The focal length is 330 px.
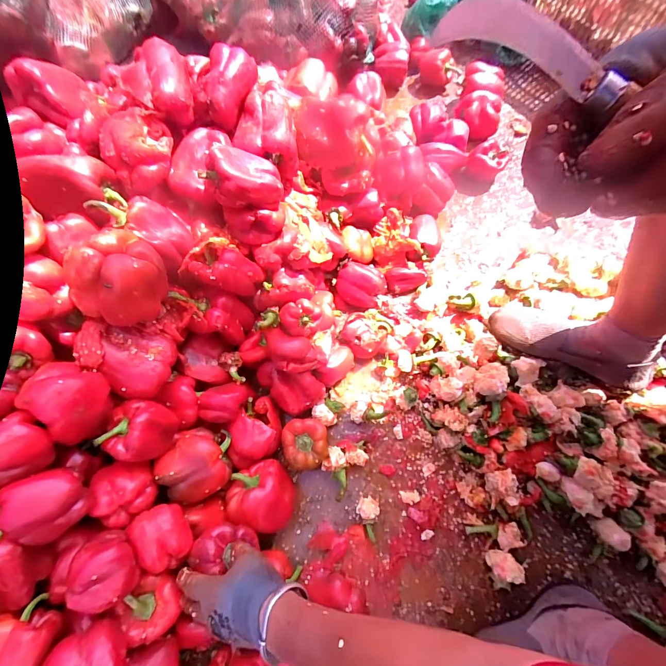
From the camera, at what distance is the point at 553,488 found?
503 millimetres

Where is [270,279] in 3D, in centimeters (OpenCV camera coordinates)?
(-10.8, -9.3, 57.5)

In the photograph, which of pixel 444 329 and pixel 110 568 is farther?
pixel 444 329

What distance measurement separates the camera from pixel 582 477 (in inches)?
19.05

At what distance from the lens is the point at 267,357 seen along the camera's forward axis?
0.58m

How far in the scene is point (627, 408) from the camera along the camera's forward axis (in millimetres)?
519

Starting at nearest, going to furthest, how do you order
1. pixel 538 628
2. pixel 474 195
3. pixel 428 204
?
pixel 538 628, pixel 428 204, pixel 474 195

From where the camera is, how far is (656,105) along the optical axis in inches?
5.94

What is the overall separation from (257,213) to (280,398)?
0.968 ft

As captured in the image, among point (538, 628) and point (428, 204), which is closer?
point (538, 628)

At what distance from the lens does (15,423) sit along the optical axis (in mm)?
363

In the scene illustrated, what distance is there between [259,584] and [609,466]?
1.738 feet

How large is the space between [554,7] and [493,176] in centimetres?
56.5

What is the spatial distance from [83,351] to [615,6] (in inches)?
52.18

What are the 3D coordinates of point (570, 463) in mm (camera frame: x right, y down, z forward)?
(350, 192, 490)

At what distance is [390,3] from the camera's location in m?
1.15

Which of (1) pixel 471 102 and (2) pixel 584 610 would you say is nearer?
(2) pixel 584 610

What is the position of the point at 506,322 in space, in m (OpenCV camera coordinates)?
(0.306, -0.018, 0.588)

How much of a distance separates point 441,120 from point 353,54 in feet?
0.99

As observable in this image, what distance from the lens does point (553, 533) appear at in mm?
517

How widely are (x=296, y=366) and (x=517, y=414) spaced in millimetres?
364

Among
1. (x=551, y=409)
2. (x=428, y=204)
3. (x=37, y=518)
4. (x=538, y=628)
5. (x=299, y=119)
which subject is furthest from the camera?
(x=428, y=204)

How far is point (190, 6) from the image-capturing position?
90.2 centimetres
